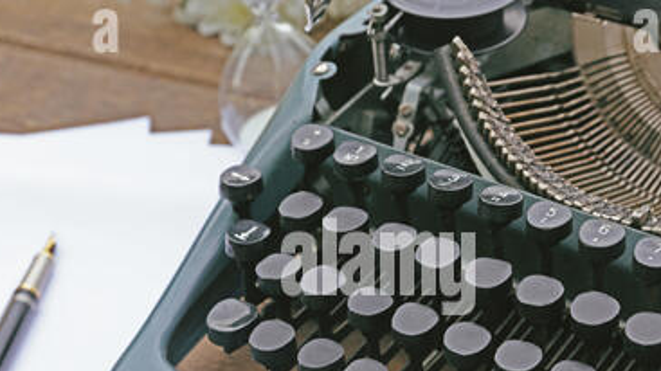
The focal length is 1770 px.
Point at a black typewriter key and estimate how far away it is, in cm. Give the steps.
Location: (249, 253)
Edge pixels: (247, 220), (249, 301)
Apparent span = √((249 - 247)² + (301 - 220)²) = 81 px
Physical span ≈ 2.5 cm
Depth = focal length · physical span / apparent span = 1770 · 2.5 / 81 = 54.6 cm
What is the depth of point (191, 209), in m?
0.633
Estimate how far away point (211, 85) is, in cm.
70.6
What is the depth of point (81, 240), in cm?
62.2
